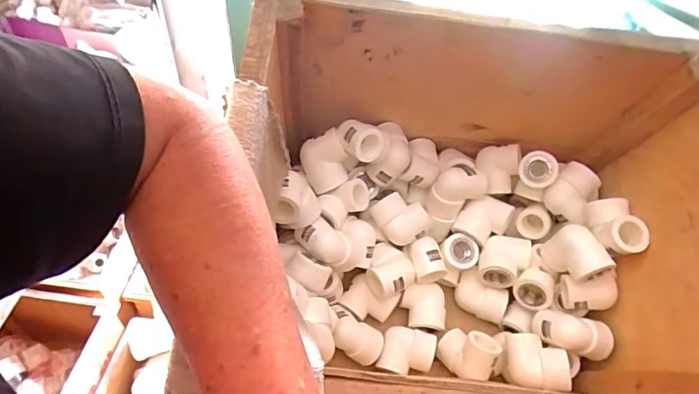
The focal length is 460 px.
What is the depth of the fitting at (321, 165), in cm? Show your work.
Opposite edges: (312, 138), (334, 189)
True span ≈ 5.9 cm
Apparent span = √((334 − 312)² + (189 − 138)²) = 56 px
Depth = focal length × true span ÷ apparent span = 460 × 5.9 ÷ 56 = 48.5 cm
